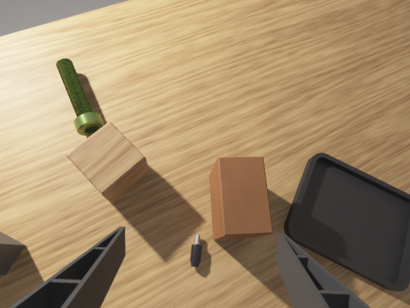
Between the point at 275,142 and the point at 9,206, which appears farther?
the point at 275,142

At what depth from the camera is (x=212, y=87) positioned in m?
0.39

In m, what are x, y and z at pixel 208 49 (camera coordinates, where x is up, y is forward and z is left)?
(0.151, 0.407, -0.005)

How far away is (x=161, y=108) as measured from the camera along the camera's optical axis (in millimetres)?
367

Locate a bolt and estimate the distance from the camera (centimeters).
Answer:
(78,99), 33.2 centimeters

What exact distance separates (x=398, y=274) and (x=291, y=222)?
0.14 m

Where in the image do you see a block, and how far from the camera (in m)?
(240, 198), 0.266 m

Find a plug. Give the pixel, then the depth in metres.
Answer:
[196,253], 0.301 metres

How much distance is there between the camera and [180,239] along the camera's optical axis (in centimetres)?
31.5

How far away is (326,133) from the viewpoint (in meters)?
0.38

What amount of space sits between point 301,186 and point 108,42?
320 millimetres

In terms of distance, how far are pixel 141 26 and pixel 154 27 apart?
0.02 metres

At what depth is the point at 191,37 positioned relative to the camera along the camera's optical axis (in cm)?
41.0

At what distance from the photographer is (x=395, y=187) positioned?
0.35m

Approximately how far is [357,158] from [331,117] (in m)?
0.07

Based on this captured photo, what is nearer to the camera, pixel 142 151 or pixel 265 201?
pixel 265 201

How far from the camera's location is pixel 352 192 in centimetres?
35.4

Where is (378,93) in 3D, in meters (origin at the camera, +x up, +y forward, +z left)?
(0.089, 0.416, -0.255)

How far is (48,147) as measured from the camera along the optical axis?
0.33 meters

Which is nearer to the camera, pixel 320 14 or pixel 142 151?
pixel 142 151

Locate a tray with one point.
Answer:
(354, 221)
